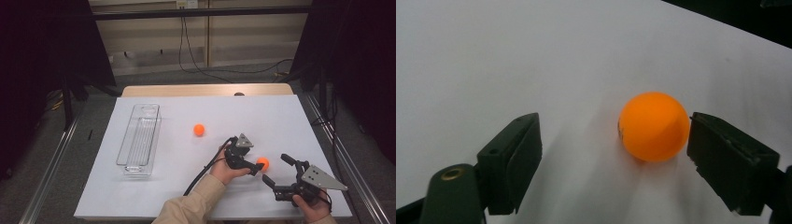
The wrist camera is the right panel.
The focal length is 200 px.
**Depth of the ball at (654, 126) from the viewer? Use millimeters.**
102 millimeters.

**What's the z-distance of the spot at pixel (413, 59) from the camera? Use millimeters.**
146 millimeters.

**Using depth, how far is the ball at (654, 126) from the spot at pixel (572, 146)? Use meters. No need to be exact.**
0.05 meters.

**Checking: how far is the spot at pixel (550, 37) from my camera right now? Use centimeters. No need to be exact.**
19 centimeters.

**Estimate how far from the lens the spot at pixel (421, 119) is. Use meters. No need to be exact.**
0.12 meters.

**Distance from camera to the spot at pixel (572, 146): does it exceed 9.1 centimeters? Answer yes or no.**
Yes.

